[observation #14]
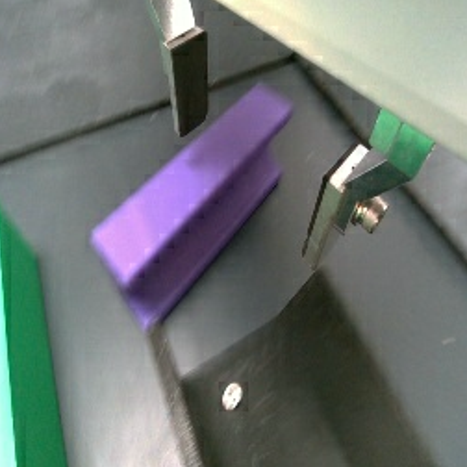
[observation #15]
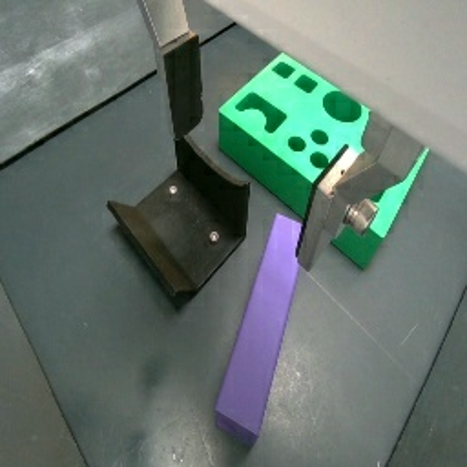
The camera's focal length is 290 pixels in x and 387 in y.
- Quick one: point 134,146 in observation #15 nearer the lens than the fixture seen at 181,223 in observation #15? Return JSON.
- {"answer": false}
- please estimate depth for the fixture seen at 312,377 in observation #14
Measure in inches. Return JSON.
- {"answer_in": 7.0}
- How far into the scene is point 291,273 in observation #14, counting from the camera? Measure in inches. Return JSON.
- {"answer_in": 8.7}
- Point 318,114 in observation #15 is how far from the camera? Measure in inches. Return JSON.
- {"answer_in": 14.6}
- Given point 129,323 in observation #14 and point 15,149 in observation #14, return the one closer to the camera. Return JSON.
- {"answer": "point 129,323 in observation #14"}
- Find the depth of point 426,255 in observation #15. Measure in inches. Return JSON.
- {"answer_in": 13.2}
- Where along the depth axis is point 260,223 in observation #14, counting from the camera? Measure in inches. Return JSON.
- {"answer_in": 9.5}
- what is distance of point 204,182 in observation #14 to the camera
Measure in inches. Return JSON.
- {"answer_in": 7.1}
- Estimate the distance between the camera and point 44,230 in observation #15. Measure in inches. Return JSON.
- {"answer_in": 13.5}
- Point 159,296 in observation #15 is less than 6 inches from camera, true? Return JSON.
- {"answer": false}
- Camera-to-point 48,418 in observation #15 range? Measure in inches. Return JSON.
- {"answer_in": 9.4}
